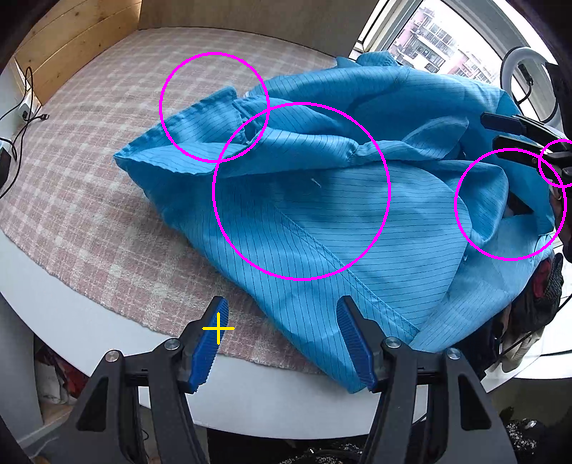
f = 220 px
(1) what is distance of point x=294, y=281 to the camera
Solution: about 14.8 cm
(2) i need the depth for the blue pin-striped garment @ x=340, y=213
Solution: about 16.8 cm
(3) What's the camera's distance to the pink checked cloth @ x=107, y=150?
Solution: about 17.4 cm
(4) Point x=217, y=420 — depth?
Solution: about 14.0 cm
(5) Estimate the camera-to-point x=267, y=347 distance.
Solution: about 17.1 cm
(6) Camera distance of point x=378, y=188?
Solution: about 16.5 cm
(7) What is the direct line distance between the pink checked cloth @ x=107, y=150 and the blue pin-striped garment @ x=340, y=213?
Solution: about 25.9 cm
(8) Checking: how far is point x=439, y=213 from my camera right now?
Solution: about 15.3 cm
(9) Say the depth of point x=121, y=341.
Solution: about 13.9 cm
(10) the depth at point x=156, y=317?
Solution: about 15.3 cm
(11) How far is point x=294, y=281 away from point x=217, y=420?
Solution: about 14.7 cm
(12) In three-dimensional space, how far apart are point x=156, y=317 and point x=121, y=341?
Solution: about 4.5 cm
